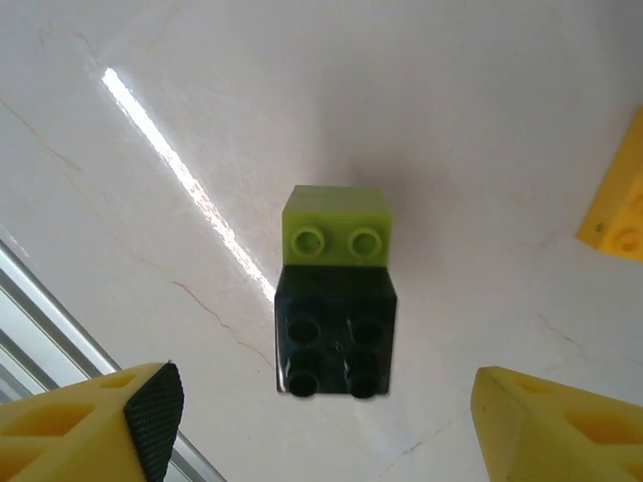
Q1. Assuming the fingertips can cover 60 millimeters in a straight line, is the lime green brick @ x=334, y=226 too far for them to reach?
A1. no

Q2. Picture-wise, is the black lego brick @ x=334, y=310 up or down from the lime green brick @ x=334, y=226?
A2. down

